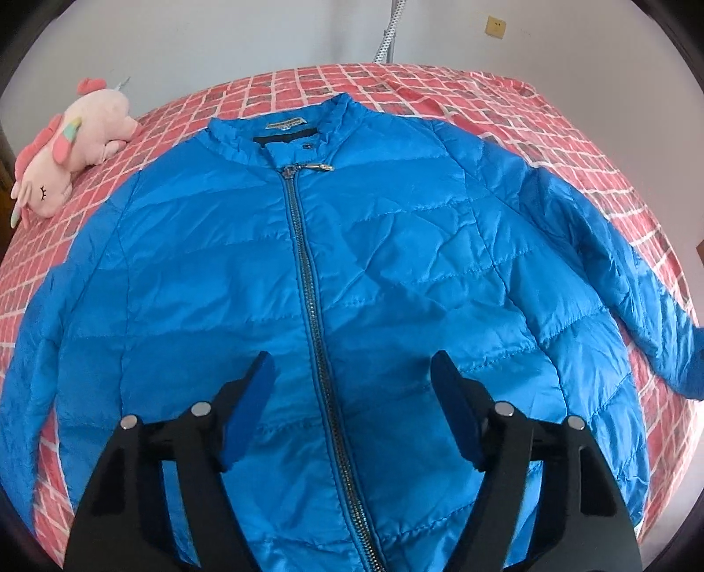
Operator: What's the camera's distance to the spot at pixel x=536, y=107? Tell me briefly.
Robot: Around 420 millimeters.
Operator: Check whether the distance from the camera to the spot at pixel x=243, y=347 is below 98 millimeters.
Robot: No.
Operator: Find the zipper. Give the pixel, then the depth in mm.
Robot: x=307, y=281, 156 millimeters
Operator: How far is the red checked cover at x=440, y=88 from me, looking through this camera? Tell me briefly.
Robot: I'd estimate 379 millimeters.
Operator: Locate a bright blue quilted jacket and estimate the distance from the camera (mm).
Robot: x=374, y=273, 161 millimeters
